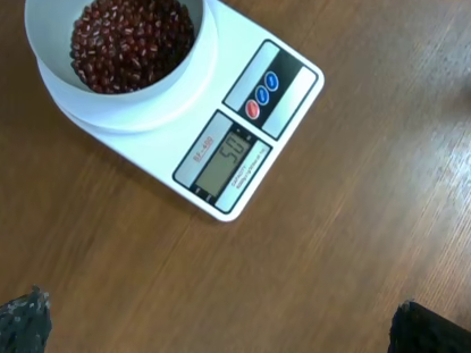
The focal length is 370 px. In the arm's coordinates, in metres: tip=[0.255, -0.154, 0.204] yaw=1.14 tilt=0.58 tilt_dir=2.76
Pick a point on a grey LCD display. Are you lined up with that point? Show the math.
Grey LCD display: pixel (234, 148)
Going straight down, the gripper lands at: (232, 262)
Gap right in the picture ≈ 0.000 m
Gap up in the picture ≈ 0.093 m
Picture right, in the arm's axes = (cos(yaw), sin(yaw)) = (cos(1.14), sin(1.14)) = (0.418, 0.909)
Picture up, in the arm's axes = (-sin(yaw), cos(yaw)) = (-0.909, 0.418)
Move = gap right × picture right + gap up × picture up = 0.000 × (0.418, 0.909) + 0.093 × (-0.909, 0.418) = (-0.085, 0.039) m
Target = tip + move = (0.255, -0.154) + (-0.085, 0.039) = (0.170, -0.115) m
Distance to move = √((-0.085)² + 0.039²) = 0.094 m
Lined up (within 0.02 m)? 0.094 ≥ 0.02, so no
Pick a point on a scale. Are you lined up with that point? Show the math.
Scale: pixel (207, 141)
Going straight down, the gripper lands at: (232, 262)
Gap right in the picture ≈ -0.021 m
Gap up in the picture ≈ 0.097 m
Picture right, in the arm's axes = (cos(yaw), sin(yaw)) = (cos(1.14), sin(1.14)) = (0.418, 0.909)
Picture up, in the arm's axes = (-sin(yaw), cos(yaw)) = (-0.909, 0.418)
Move = gap right × picture right + gap up × picture up = -0.021 × (0.418, 0.909) + 0.097 × (-0.909, 0.418) = (-0.097, 0.021) m
Target = tip + move = (0.255, -0.154) + (-0.097, 0.021) = (0.158, -0.133) m
Distance to move = √((-0.097)² + 0.021²) = 0.099 m
Lined up (within 0.02 m)? 0.099 ≥ 0.02, so no
